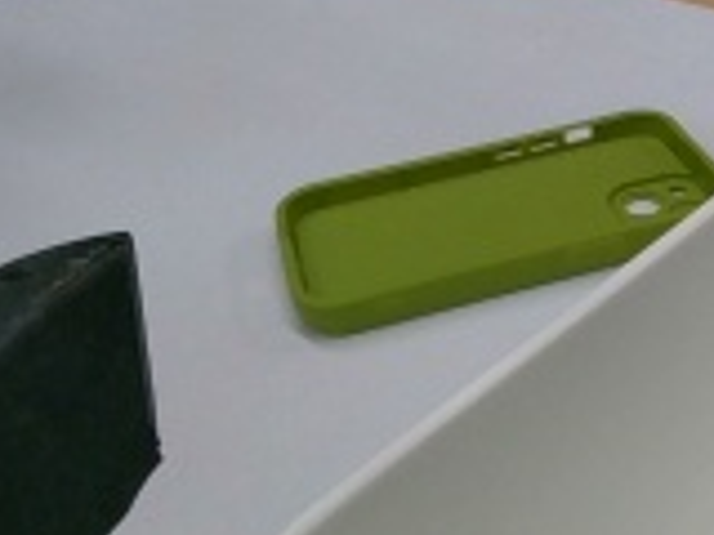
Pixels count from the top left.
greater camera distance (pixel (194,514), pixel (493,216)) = pixel (493,216)
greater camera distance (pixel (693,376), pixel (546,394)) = pixel (693,376)
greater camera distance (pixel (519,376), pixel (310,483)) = pixel (310,483)
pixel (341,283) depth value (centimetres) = 32.4
